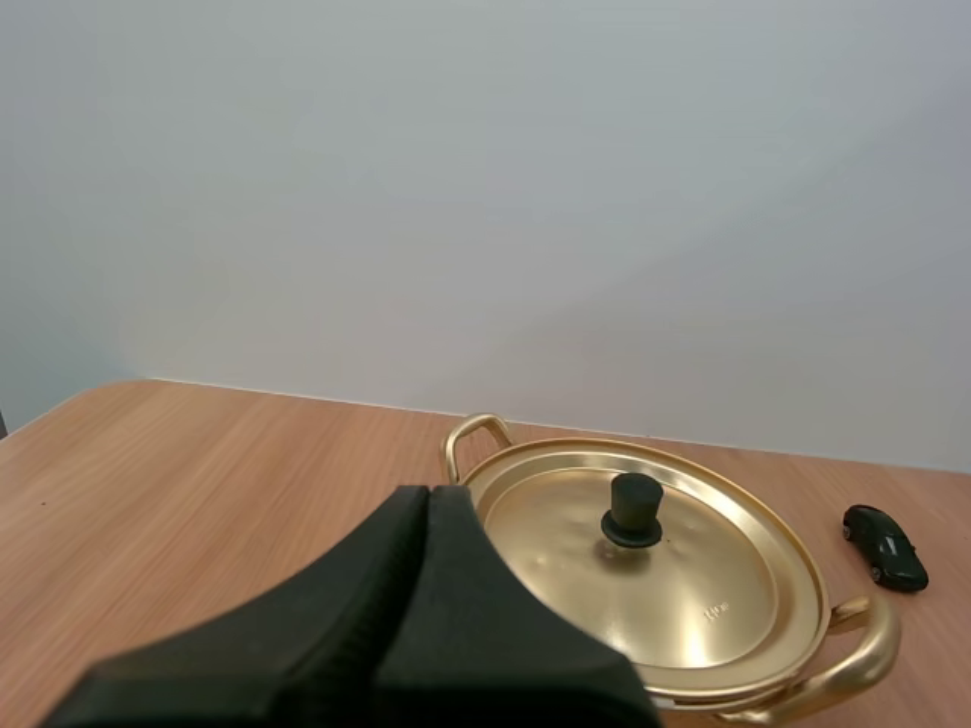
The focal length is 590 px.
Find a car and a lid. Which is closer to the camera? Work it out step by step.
Car: pixel (885, 543), depth ≈ 37.5 cm
Lid: pixel (645, 561), depth ≈ 25.7 cm
Compare the depths: 25.7 < 37.5
Answer: lid
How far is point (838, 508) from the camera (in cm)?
44.0
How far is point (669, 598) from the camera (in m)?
0.243
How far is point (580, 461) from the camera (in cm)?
33.0
